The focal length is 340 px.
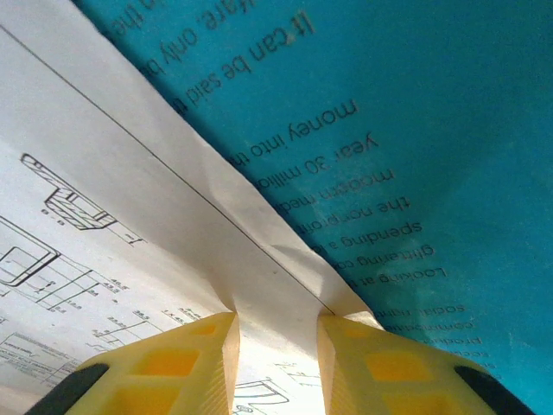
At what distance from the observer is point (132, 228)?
7.7 centimetres

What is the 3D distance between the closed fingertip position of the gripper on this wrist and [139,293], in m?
0.04

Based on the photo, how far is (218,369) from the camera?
67 mm

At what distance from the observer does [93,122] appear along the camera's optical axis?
58mm

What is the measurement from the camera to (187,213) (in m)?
0.07

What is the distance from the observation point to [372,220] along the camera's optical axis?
0.06m

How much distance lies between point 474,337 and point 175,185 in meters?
0.07

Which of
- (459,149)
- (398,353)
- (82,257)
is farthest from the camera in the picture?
(82,257)

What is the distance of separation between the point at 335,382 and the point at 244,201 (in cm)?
4.3

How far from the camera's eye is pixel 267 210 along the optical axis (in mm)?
63

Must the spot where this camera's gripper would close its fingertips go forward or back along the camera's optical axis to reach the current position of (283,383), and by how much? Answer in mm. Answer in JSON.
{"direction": "forward", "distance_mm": 30}

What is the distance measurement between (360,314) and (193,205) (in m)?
0.05

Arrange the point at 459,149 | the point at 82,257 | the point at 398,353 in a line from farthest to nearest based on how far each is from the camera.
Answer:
1. the point at 82,257
2. the point at 398,353
3. the point at 459,149

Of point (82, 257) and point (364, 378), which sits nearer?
point (364, 378)

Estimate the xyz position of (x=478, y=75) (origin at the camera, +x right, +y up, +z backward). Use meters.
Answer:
(0.024, 0.016, -0.040)

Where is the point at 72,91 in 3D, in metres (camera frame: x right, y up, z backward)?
(-0.033, 0.019, -0.054)

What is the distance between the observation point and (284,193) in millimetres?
60

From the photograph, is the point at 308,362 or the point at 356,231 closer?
the point at 356,231

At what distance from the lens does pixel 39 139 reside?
0.06 meters

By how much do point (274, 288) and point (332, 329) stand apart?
0.054 feet

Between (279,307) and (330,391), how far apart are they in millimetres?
22

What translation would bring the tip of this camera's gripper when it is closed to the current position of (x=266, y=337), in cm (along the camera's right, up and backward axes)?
(-0.4, -0.5, -0.6)

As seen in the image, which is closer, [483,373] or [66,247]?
[483,373]

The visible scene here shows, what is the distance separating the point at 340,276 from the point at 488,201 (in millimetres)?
32

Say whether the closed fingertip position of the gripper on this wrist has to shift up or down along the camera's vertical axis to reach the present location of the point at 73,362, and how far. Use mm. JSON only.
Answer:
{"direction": "down", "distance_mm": 45}

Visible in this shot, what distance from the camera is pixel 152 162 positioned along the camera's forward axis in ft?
0.20

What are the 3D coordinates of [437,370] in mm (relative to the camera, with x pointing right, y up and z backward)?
(30, -30, -62)
